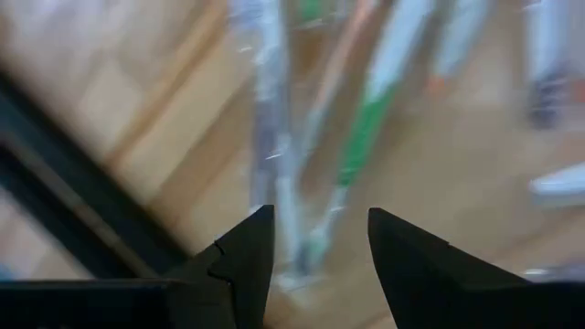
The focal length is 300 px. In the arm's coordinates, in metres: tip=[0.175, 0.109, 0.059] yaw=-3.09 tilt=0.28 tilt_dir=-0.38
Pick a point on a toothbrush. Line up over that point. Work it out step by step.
Toothbrush: at (468, 15)
Where the gripper would land: (339, 179)
Error right in the image ≈ 0.053 m
Error up in the image ≈ 0.077 m
Image right, in the arm's axes = (cos(yaw), sin(yaw)) = (cos(-3.09), sin(-3.09)) = (-0.999, -0.052)
Image up, in the arm's axes = (-sin(yaw), cos(yaw)) = (0.052, -0.999)
Move = error right × image right + error up × image up = 0.053 × (-0.999, -0.052) + 0.077 × (0.052, -0.999) = (-0.049, -0.080) m
Target = tip + move = (0.175, 0.109) + (-0.049, -0.080) = (0.126, 0.029) m
Length of the move = √((-0.049)² + (-0.080)²) = 0.094 m
Lined up to begin with (within 0.02 m)? 0.094 ≥ 0.02, so no
